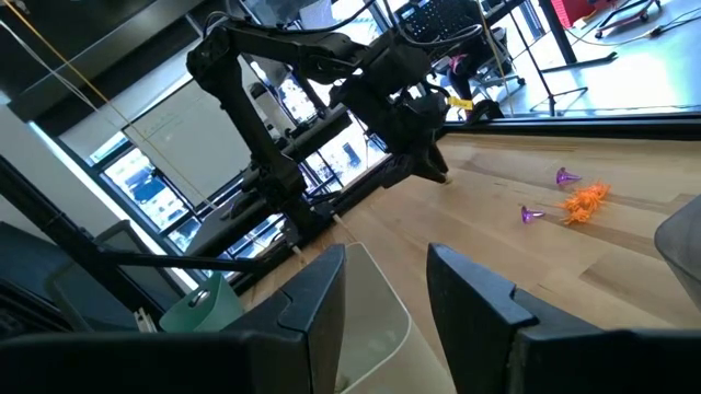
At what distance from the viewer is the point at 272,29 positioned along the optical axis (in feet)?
1.750

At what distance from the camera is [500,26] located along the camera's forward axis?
8.349 feet

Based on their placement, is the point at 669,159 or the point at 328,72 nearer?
the point at 669,159

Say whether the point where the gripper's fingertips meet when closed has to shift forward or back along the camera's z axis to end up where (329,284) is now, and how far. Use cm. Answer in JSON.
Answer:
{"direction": "back", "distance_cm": 3.3}

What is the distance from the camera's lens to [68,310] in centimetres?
61.2

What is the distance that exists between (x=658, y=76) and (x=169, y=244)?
415.0 cm

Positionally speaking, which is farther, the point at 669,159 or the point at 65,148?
the point at 65,148

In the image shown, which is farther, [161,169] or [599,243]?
[161,169]

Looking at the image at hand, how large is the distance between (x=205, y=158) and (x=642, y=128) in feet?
11.528

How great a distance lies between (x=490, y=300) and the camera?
6.9 cm

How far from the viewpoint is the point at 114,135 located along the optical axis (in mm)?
3446

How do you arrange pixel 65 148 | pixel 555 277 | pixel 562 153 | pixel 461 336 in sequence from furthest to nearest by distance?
1. pixel 65 148
2. pixel 562 153
3. pixel 555 277
4. pixel 461 336

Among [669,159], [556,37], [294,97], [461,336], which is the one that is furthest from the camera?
[556,37]

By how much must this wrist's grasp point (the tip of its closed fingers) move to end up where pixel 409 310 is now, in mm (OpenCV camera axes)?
(45, 103, 273)

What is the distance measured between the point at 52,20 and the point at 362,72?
409.3cm

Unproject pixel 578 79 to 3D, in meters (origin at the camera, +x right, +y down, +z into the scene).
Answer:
(1.722, -0.919, 2.736)

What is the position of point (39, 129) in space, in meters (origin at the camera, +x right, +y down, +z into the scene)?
(-2.964, -0.633, 3.278)

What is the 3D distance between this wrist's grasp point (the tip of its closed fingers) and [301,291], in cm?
4.3

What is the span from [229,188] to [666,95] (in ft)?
11.076

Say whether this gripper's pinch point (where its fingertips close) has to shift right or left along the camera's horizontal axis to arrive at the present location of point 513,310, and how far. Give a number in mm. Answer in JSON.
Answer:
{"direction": "right", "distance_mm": 18}

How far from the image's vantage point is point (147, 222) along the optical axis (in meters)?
3.524

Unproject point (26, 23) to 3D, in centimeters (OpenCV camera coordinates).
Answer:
(-292.5, -153.9, 311.8)

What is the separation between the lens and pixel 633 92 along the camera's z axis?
6.909 ft

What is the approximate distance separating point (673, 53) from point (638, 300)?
2.798m

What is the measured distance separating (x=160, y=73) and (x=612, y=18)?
4.219m

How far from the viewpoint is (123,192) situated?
345.6 cm

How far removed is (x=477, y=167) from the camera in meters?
0.564
